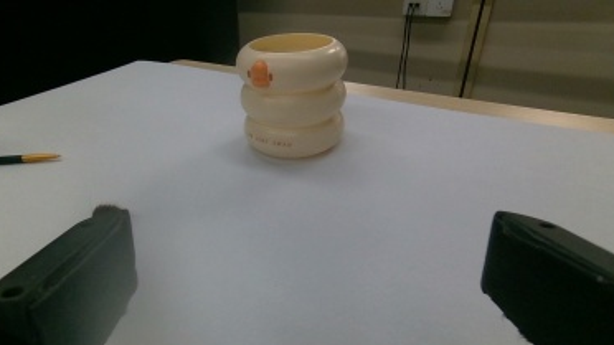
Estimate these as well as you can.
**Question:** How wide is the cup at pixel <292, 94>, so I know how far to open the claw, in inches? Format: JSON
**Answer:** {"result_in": 3.7}

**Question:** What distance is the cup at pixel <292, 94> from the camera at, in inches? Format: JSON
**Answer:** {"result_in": 12.3}

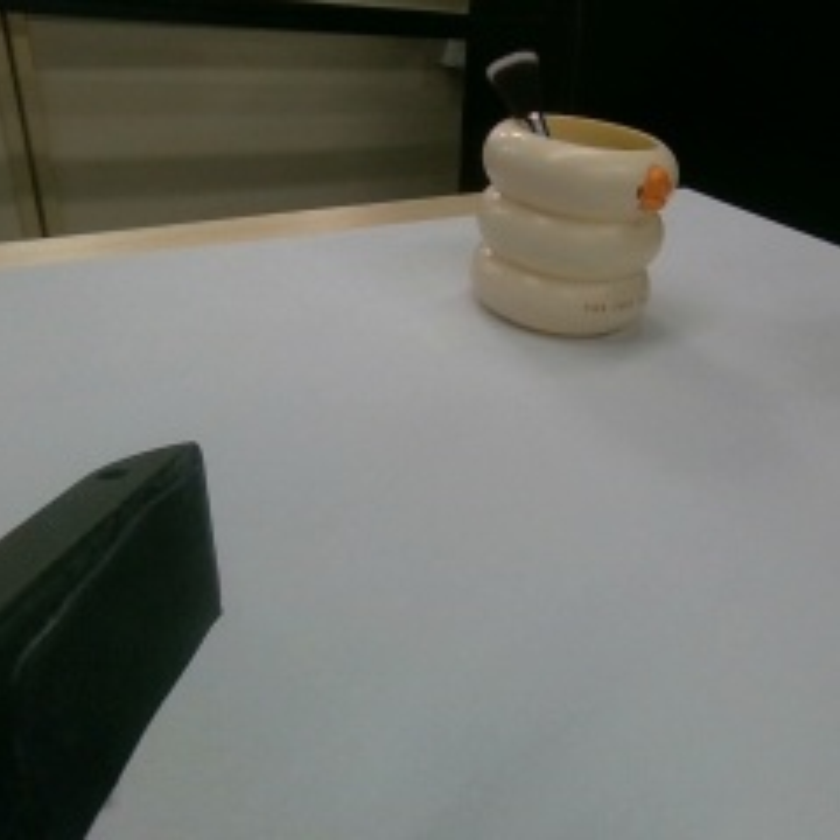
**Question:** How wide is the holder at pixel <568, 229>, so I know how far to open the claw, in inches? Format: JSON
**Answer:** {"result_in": 3.8}

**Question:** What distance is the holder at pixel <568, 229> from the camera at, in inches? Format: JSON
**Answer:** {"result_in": 14.7}

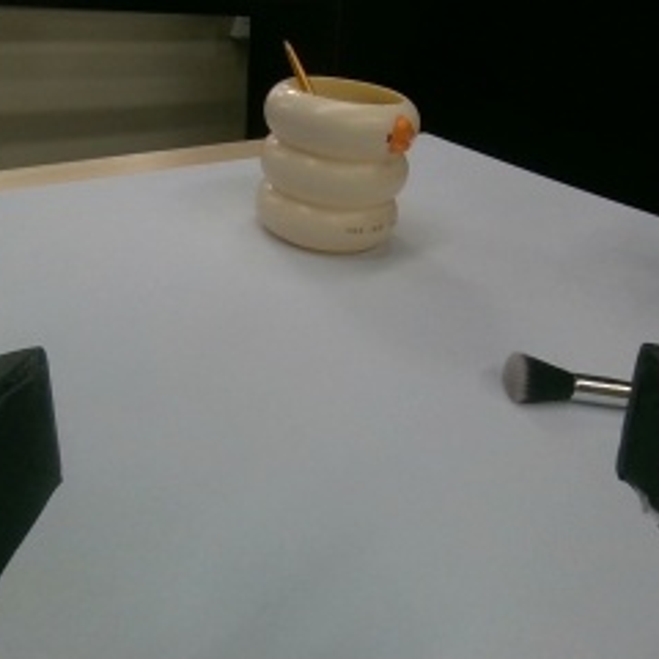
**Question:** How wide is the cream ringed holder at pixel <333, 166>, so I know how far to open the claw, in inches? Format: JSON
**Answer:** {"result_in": 3.7}

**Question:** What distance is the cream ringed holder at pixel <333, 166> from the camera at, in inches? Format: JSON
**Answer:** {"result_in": 14.5}

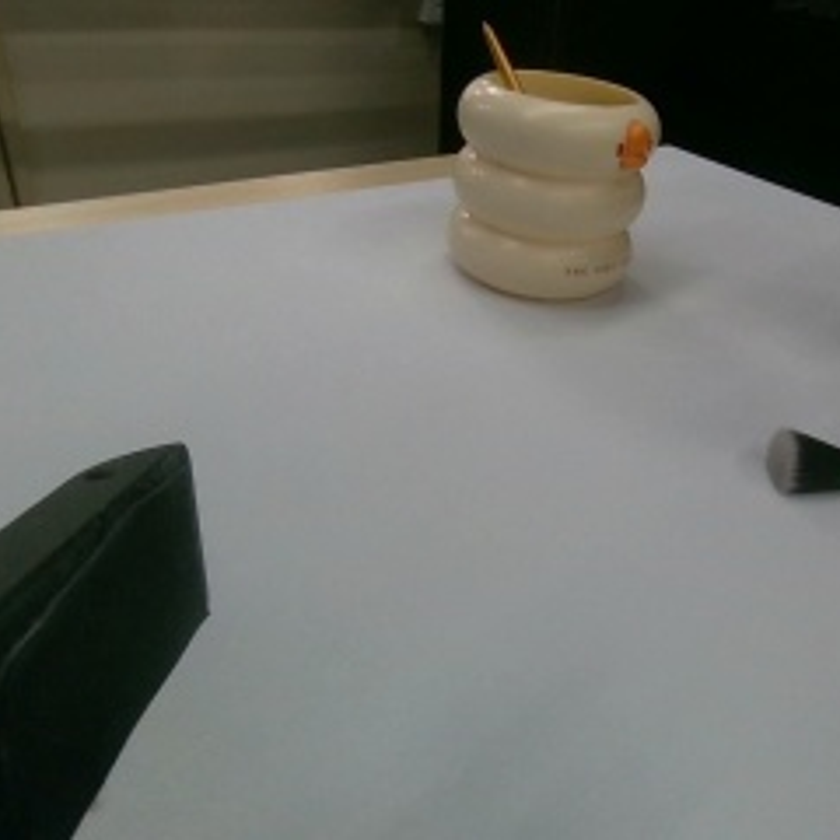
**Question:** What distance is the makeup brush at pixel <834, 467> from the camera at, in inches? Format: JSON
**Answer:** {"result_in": 11.0}

